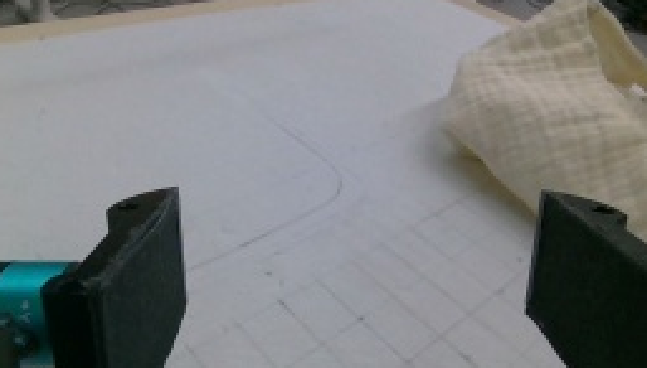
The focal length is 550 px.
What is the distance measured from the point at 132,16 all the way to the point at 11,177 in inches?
9.04

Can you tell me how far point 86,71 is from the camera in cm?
32.7

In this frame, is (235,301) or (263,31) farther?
(263,31)

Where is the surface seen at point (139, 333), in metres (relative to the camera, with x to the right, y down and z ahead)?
(-0.027, 0.022, 0.078)

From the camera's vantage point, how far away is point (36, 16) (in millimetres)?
1752

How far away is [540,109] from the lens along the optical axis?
279 mm

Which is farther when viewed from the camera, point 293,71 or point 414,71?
point 414,71

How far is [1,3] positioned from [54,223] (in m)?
2.124

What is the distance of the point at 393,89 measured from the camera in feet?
1.265

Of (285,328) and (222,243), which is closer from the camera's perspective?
(285,328)

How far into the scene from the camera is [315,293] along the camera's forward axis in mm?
213

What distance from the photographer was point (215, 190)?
255 millimetres

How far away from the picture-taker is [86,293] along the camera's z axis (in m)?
0.065

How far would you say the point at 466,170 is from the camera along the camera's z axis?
0.313m

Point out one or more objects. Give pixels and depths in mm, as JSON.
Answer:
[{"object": "cloth", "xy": [590, 124], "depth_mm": 268}]

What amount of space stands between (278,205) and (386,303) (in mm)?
71

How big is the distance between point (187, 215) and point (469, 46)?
347 millimetres

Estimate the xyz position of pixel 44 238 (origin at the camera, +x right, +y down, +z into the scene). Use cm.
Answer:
(-11.0, 2.1, 21.0)
